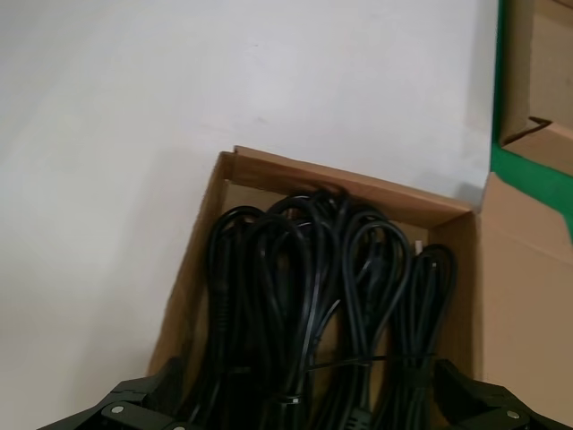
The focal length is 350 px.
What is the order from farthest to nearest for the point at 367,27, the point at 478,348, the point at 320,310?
the point at 367,27 > the point at 478,348 > the point at 320,310

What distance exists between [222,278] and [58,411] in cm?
12.1

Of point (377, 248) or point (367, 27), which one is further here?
point (367, 27)

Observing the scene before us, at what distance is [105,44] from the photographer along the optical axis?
0.878 ft

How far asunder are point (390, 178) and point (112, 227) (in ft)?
0.726

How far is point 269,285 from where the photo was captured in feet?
0.670

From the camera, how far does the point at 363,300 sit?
0.773 ft

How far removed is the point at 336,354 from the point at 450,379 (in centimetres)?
12.1

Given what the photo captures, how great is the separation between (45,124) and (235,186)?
0.452ft

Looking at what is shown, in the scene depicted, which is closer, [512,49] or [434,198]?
[434,198]

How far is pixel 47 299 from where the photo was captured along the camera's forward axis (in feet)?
0.710

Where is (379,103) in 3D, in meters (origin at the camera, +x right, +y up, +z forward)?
(0.083, 0.104, 0.320)

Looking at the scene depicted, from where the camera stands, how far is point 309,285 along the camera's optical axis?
0.670 ft

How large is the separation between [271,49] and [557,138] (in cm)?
26.7

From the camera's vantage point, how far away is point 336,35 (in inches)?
12.92

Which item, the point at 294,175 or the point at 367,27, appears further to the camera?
the point at 367,27

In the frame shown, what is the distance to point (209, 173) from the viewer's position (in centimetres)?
26.4

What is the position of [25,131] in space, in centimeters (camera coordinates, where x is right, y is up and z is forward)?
(-18.0, 5.9, 23.8)

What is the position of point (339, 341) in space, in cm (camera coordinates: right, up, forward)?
(3.6, -8.6, 24.2)

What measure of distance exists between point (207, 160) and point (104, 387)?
0.540ft

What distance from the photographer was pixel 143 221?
243mm

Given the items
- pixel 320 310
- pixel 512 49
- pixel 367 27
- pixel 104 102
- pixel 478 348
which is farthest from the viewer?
pixel 512 49

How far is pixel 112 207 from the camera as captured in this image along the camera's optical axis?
240 mm
